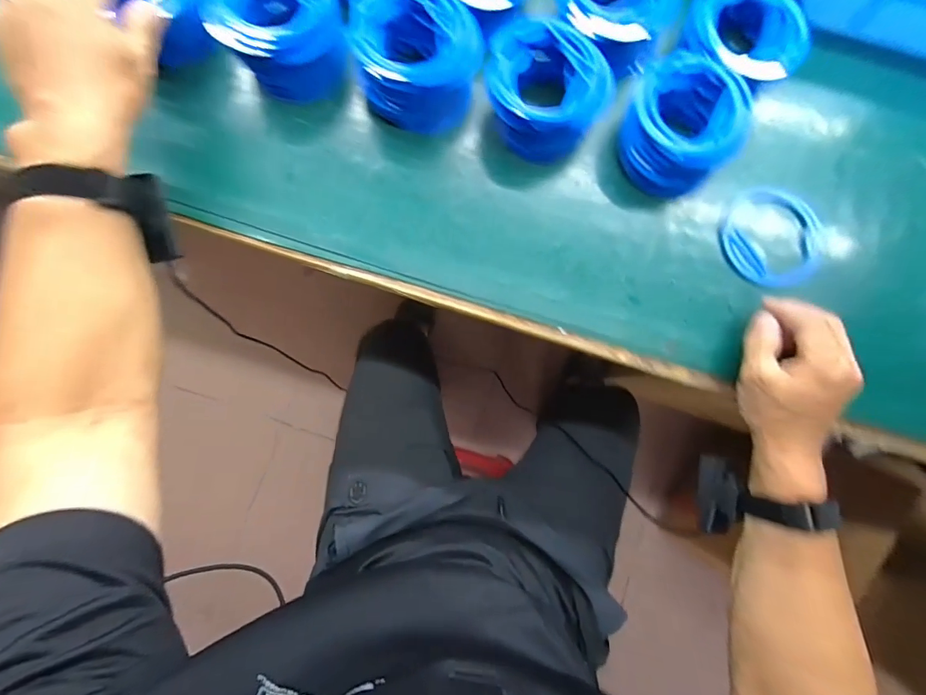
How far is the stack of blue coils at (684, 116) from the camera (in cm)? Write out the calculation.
Endpoints: (680, 50), (680, 197)
Real size: about 13.6 cm
Size in the image = 197 - 50 = 147 px
Focal length: about 420 px
Depth = focal length * real size / size in the image = 420 * 13.6 / 147 = 38.9 cm
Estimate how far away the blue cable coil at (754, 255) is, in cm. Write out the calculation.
Endpoints: (717, 237), (823, 237)
Real size: about 10.3 cm
Size in the image = 823 - 717 = 106 px
Depth = focal length * real size / size in the image = 420 * 10.3 / 106 = 40.8 cm
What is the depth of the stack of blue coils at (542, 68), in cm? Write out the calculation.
Endpoints: (547, 16), (547, 164)
Real size: about 13.8 cm
Size in the image = 164 - 16 = 148 px
Depth = focal length * real size / size in the image = 420 * 13.8 / 148 = 39.2 cm
